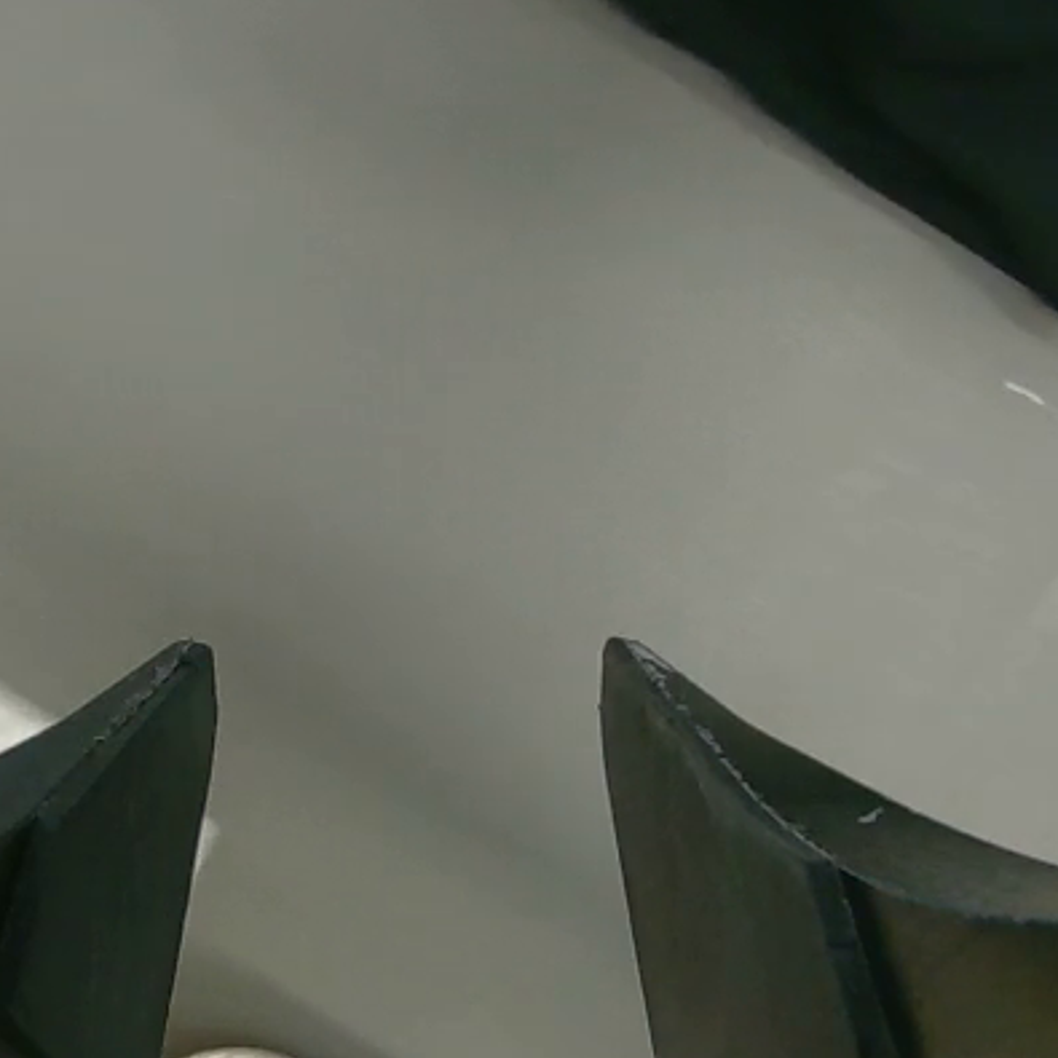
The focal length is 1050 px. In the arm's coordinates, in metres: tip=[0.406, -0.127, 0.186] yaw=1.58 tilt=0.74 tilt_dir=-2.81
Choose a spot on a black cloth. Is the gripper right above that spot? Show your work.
Black cloth: pixel (1011, 57)
Where the gripper would land: (569, 502)
Gap right in the picture ≈ 0.102 m
Gap up in the picture ≈ 0.110 m
Picture right, in the arm's axes = (cos(yaw), sin(yaw)) = (cos(1.58), sin(1.58)) = (-0.009, 1.000)
Picture up, in the arm's axes = (-sin(yaw), cos(yaw)) = (-1.000, -0.009)
Move = gap right × picture right + gap up × picture up = 0.102 × (-0.009, 1.000) + 0.110 × (-1.000, -0.009) = (-0.111, 0.101) m
Goal = tip + move = (0.406, -0.127) + (-0.111, 0.101) = (0.295, -0.026) m
Distance to move = √((-0.111)² + 0.101²) = 0.150 m
Lined up (within 0.02 m)? 0.150 ≥ 0.02, so no
